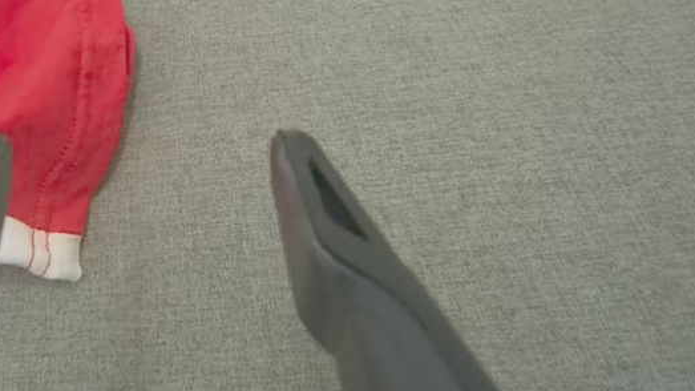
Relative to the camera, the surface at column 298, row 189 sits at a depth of 9.7 centimeters.
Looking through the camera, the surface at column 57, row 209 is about 19.0 centimeters away.
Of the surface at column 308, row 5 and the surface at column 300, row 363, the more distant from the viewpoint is the surface at column 308, row 5.
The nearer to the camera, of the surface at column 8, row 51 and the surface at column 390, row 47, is the surface at column 8, row 51.
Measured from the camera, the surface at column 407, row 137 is 22.6 centimeters away.
